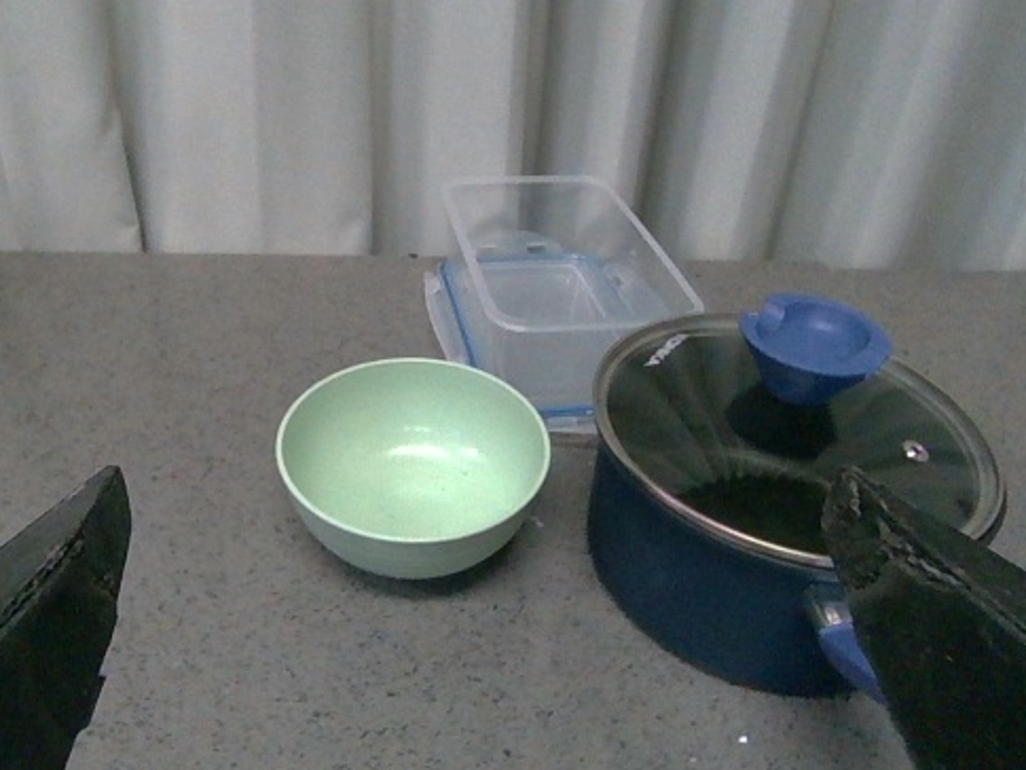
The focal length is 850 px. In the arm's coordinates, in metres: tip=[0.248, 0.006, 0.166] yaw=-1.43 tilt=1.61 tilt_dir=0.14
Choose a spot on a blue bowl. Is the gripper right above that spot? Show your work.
Blue bowl: at (817, 345)
Going straight down, the gripper lands: below the picture
Error right in the picture ~ 0.171 m
Error up in the picture ~ 0.228 m
Picture right, in the arm's axes = (cos(yaw), sin(yaw)) = (cos(-1.43), sin(-1.43)) = (0.140, -0.990)
Picture up, in the arm's axes = (-sin(yaw), cos(yaw)) = (0.990, 0.140)
Move = error right * picture right + error up * picture up = 0.171 * (0.140, -0.990) + 0.228 * (0.990, 0.140) = (0.250, -0.137) m
New position = tip + move = (0.248, 0.006) + (0.250, -0.137) = (0.498, -0.131) m
Length of the move = sqrt(0.250**2 + (-0.137)**2) = 0.285 m
Lined up (within 0.02 m)? 0.285 >= 0.02, so no
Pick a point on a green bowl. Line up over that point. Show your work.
Green bowl: at (413, 457)
Going straight down, the gripper lands: below the picture
Error right in the picture ~ -0.001 m
Error up in the picture ~ 0.299 m
Picture right, in the arm's axes = (cos(yaw), sin(yaw)) = (cos(-1.43), sin(-1.43)) = (0.140, -0.990)
Picture up, in the arm's axes = (-sin(yaw), cos(yaw)) = (0.990, 0.140)
Move = error right * picture right + error up * picture up = -0.001 * (0.140, -0.990) + 0.299 * (0.990, 0.140) = (0.296, 0.043) m
New position = tip + move = (0.248, 0.006) + (0.296, 0.043) = (0.544, 0.049) m
Length of the move = sqrt(0.296**2 + 0.043**2) = 0.299 m
Lined up before moving (within 0.02 m)? 0.299 >= 0.02, so no
